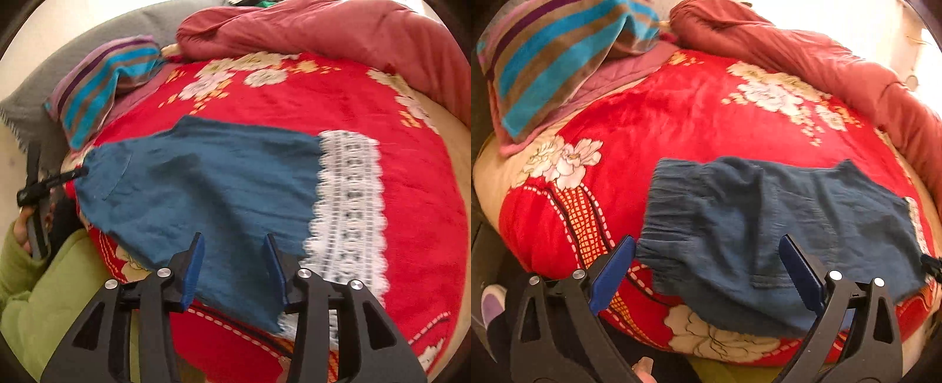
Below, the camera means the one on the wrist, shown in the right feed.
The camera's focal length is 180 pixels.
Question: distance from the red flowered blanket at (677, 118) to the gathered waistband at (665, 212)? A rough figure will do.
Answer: 20 cm

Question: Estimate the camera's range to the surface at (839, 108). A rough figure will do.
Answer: 42 cm

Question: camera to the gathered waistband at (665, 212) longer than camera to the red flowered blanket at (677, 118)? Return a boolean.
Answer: false

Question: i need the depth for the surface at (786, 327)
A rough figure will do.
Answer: 9 cm

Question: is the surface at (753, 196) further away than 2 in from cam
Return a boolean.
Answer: true

